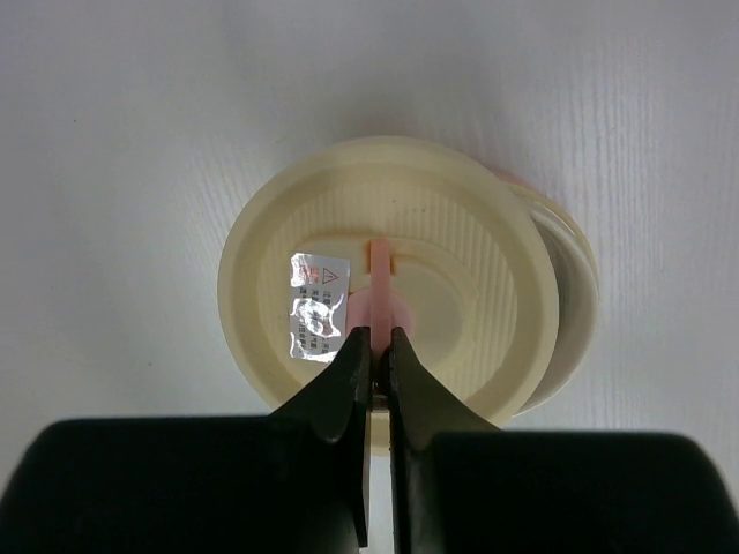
Pixel [225, 327] sits 16.0cm from the camera.
The camera is separated from pixel [507, 126] by 20.7cm.
From the look of it, pixel [592, 156] is 21.0cm from the camera.
Straight-line distance, pixel [246, 405] to pixel [45, 38]: 22.1cm.
